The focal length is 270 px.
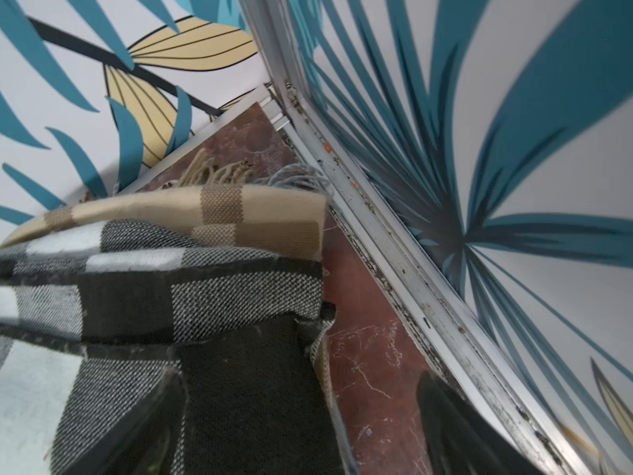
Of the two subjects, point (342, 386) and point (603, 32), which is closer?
point (603, 32)

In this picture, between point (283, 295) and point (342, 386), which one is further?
point (342, 386)

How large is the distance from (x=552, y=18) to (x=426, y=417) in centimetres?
11.4

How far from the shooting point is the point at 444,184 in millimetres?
175

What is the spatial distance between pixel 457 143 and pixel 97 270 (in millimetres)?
214

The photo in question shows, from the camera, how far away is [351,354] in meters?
0.233

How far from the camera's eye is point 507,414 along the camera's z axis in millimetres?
246

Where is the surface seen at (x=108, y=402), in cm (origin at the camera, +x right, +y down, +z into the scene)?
(-10.6, 7.8, 12.9)

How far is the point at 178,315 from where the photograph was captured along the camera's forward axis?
134 millimetres

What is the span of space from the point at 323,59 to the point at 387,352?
0.245 meters

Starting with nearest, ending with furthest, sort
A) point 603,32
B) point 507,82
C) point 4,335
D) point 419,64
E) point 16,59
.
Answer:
point 603,32 < point 507,82 < point 419,64 < point 4,335 < point 16,59

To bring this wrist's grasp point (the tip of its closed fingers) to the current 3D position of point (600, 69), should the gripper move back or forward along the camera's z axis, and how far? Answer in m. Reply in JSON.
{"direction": "back", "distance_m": 0.024}

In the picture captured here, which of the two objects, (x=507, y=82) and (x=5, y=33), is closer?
(x=507, y=82)

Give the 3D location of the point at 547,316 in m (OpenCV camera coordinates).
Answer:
(0.129, 0.041, 0.159)

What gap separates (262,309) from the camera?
5.52 inches

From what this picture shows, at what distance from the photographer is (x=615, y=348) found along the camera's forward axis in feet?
0.413

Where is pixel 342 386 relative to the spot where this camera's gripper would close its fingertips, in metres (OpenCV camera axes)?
(0.027, 0.067, 0.133)

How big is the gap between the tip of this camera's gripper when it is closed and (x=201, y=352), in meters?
0.061

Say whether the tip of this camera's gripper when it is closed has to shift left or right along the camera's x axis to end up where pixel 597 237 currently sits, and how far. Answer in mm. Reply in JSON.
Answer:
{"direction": "right", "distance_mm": 104}

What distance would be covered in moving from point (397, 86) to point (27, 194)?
1.292ft

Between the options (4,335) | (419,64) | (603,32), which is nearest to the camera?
(603,32)

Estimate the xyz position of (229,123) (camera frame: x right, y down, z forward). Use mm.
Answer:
(-105, -127, 311)

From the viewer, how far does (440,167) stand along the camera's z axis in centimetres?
16.8

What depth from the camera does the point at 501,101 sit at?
102 millimetres

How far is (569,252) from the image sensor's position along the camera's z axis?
4.57 inches

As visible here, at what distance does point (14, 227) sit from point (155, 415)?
1.289ft
